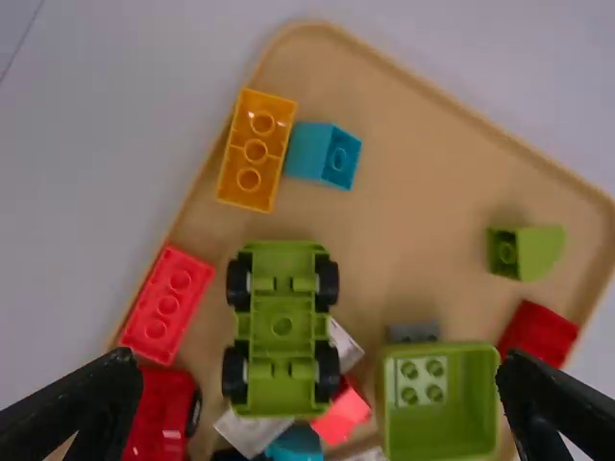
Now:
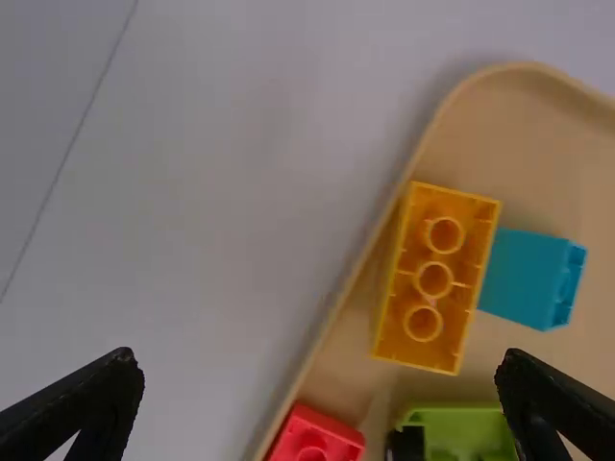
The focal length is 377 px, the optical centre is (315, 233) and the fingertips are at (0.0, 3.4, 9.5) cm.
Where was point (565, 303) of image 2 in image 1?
[344, 173]
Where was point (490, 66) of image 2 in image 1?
[297, 22]
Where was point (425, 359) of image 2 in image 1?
[250, 202]
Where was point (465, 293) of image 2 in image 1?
[275, 161]
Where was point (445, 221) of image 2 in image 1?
[263, 114]
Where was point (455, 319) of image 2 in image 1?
[269, 177]
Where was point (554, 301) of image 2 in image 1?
[330, 166]
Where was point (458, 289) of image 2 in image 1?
[271, 159]
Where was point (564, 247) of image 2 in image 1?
[329, 128]
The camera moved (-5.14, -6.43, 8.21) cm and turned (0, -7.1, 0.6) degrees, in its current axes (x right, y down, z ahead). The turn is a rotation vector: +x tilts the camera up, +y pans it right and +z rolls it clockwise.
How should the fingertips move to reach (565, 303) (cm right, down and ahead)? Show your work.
Same point in image 1: (344, 173)
Lens distortion: small
Corrected for the turn = (344, 173) rotated by (0, 7.1, -0.6) degrees = (391, 171)
Disparity in x = 391 - 565 = -174 px
Pixels from centre = 391 - 315 = 76 px
Depth = (focal length · move right - pixels from centre · move ahead) / disparity = (377 · (-5.14) - 76 · 8.21) / (-174) = (-1937.78 - 623.96) / (-174) = -2561.74 / (-174) = 14.7 cm
Right of the camera ≈ 9.9 cm
Down from the camera ≈ 2.7 cm
From the fingertips = (right, down, depth) - fingertips = (9.9, 2.7, 14.7) - (0.0, 3.4, 9.5) = (9.9, -0.7, 5.2) cm
Between the fingers? no
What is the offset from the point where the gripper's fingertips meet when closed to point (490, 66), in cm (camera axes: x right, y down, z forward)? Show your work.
Same point in image 1: (297, 22)
Lens distortion: small
Corrected for the turn = (297, 22) rotated by (0, 7.1, -0.6) degrees = (342, 22)
Disparity in x = 342 - 490 = -148 px
Pixels from centre = 342 - 315 = 27 px
Depth = (focal length · move right - pixels from centre · move ahead) / disparity = (377 · (-5.14) - 27 · 8.21) / (-148) = (-1937.78 - 221.67) / (-148) = -2159.45 / (-148) = 14.6 cm
Right of the camera ≈ 6.9 cm
Down from the camera ≈ -6.6 cm
From the fingertips = (right, down, depth) - fingertips = (6.9, -6.6, 14.6) - (0.0, 3.4, 9.5) = (6.9, -10.0, 5.1) cm
Between the fingers? no
